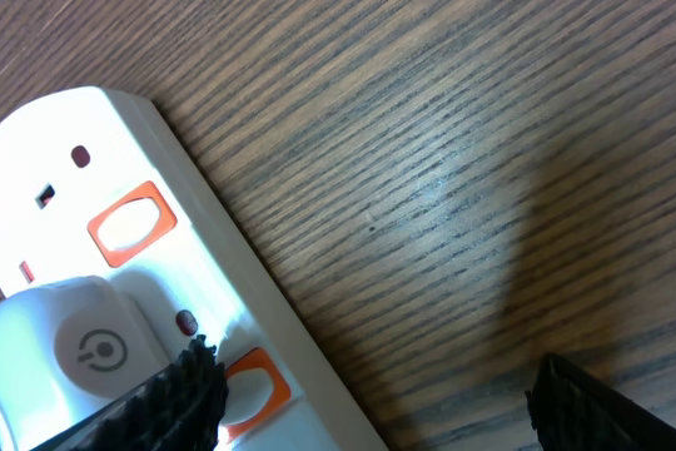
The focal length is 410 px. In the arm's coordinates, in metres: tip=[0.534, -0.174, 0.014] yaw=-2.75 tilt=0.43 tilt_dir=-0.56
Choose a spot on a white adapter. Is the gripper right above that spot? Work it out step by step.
White adapter: pixel (76, 351)
Where the gripper would land: (402, 343)
Gap right in the image ≈ -0.054 m
Gap up in the image ≈ 0.011 m
Image right, in the arm's axes = (cos(yaw), sin(yaw)) = (cos(-2.75), sin(-2.75)) = (-0.924, -0.382)
Image up, in the arm's axes = (-sin(yaw), cos(yaw)) = (0.382, -0.924)
Move = gap right × image right + gap up × image up = -0.054 × (-0.924, -0.382) + 0.011 × (0.382, -0.924) = (0.054, 0.010) m
Target = tip + move = (0.534, -0.174) + (0.054, 0.010) = (0.588, -0.164) m
Distance to move = √(0.054² + 0.010²) = 0.055 m
Lined up (within 0.02 m)? 0.055 ≥ 0.02, so no
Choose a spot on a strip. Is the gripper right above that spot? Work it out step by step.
Strip: pixel (178, 164)
Where the gripper would land: (402, 343)
Gap right in the image ≈ -0.066 m
Gap up in the image ≈ 0.050 m
Image right, in the arm's axes = (cos(yaw), sin(yaw)) = (cos(-2.75), sin(-2.75)) = (-0.924, -0.382)
Image up, in the arm's axes = (-sin(yaw), cos(yaw)) = (0.382, -0.924)
Move = gap right × image right + gap up × image up = -0.066 × (-0.924, -0.382) + 0.050 × (0.382, -0.924) = (0.080, -0.021) m
Target = tip + move = (0.534, -0.174) + (0.080, -0.021) = (0.614, -0.195) m
Distance to move = √(0.080² + (-0.021)²) = 0.083 m
Lined up (within 0.02 m)? 0.083 ≥ 0.02, so no
